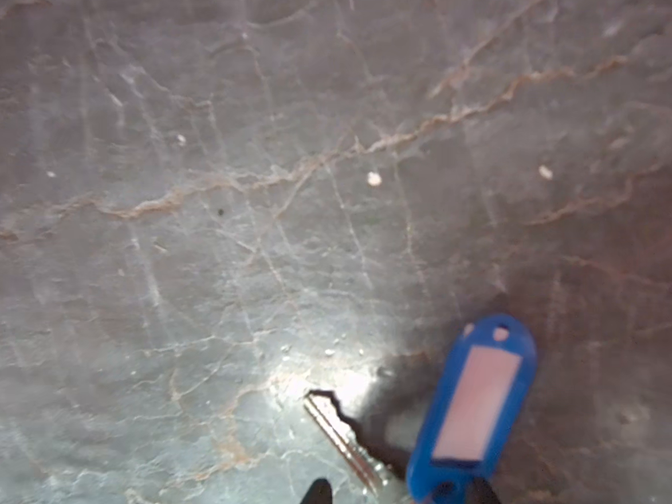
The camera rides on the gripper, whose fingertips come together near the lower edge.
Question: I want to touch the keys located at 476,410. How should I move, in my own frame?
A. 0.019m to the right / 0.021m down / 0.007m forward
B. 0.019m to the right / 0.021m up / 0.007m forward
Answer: B.

